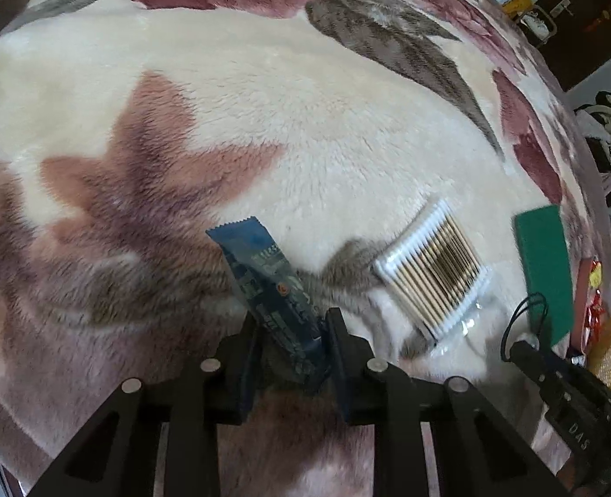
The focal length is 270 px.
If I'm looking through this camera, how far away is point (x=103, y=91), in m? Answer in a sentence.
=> Point (x=103, y=91) has a depth from the camera of 0.13 metres.
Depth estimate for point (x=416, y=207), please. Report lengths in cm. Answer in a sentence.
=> The estimated depth of point (x=416, y=207) from the camera is 17 centimetres.
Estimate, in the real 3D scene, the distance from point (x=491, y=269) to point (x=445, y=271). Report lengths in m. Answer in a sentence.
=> Taking depth into account, point (x=491, y=269) and point (x=445, y=271) are 0.07 metres apart.
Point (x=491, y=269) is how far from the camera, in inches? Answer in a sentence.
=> From the lens, point (x=491, y=269) is about 7 inches away.
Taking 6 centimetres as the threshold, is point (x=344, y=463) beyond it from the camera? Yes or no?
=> yes
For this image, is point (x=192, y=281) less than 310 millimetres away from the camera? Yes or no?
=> yes
